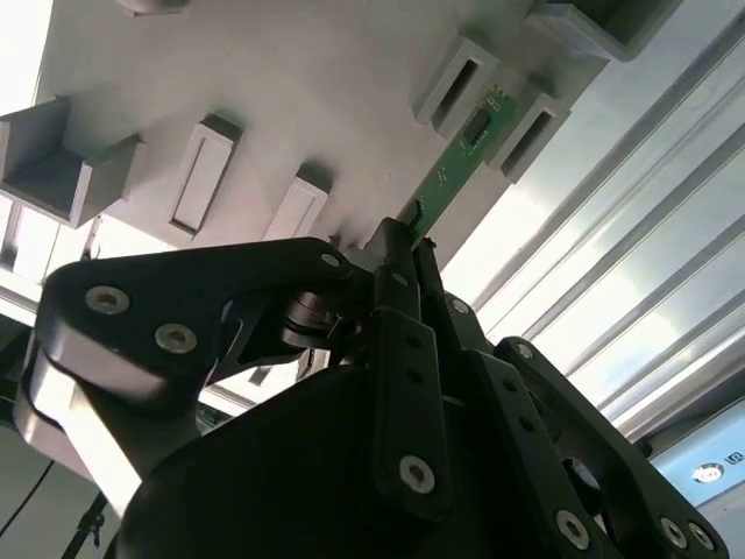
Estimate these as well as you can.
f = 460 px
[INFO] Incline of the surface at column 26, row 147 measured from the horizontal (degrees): 86
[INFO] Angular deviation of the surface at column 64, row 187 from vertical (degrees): 11
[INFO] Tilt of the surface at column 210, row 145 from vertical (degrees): 81
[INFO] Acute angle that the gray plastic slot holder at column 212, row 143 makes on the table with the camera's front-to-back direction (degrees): 30
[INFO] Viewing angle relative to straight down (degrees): 32
